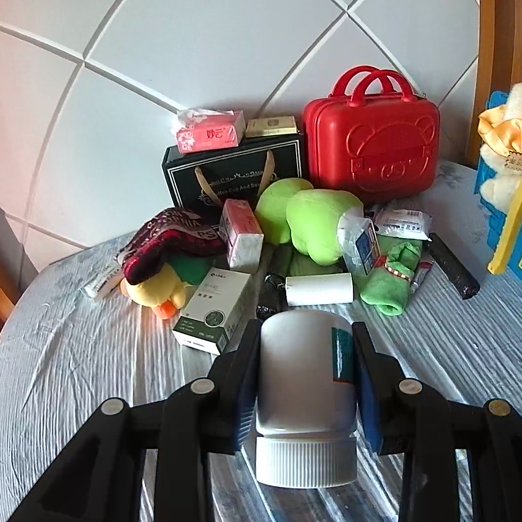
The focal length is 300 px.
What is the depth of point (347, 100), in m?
0.53
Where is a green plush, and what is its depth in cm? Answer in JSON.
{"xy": [313, 210], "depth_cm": 49.3}
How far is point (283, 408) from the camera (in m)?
0.08
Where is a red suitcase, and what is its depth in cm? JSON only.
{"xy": [373, 146], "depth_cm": 55.5}
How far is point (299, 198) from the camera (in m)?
0.52
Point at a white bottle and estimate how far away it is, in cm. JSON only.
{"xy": [305, 384], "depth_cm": 8.6}
